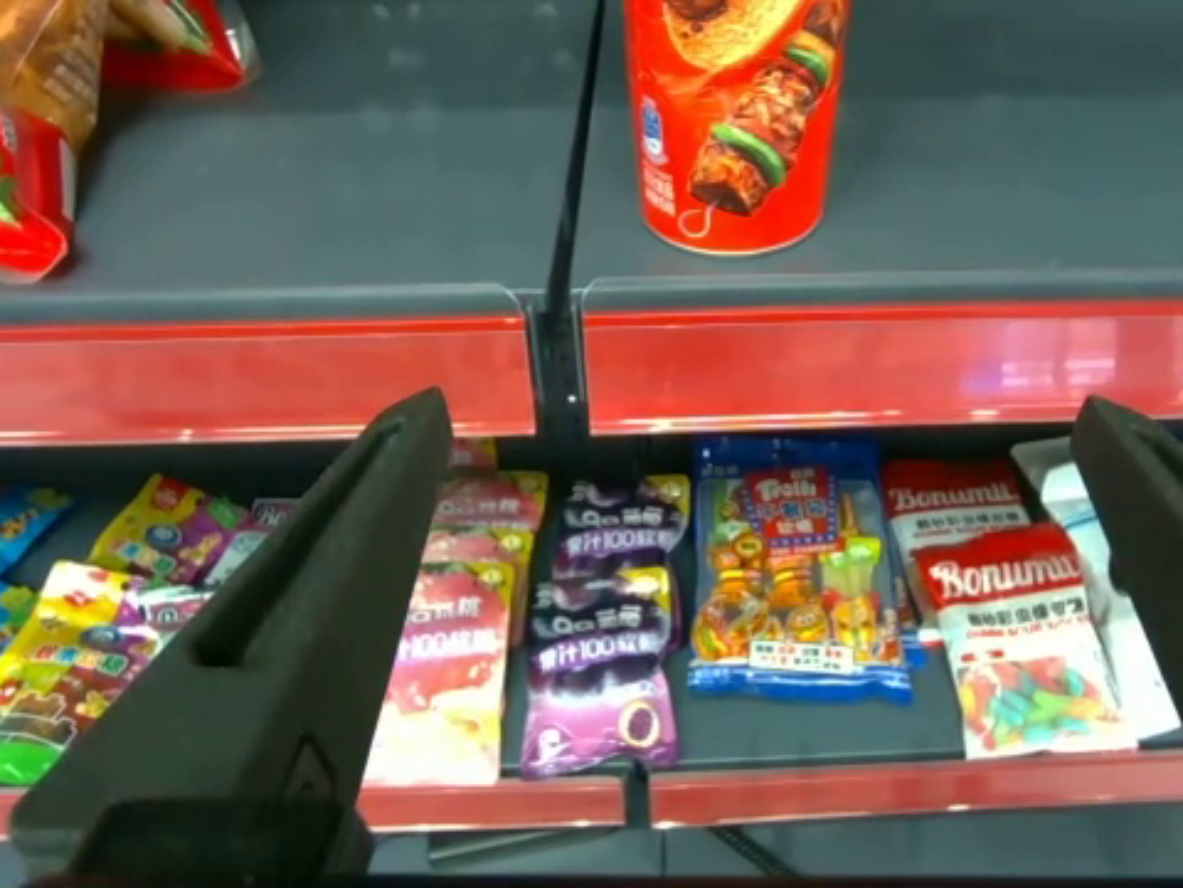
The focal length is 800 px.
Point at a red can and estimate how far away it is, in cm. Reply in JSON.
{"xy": [738, 60], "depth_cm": 19.8}
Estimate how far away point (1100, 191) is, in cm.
26.4
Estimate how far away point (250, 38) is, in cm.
31.4
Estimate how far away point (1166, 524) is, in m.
0.099
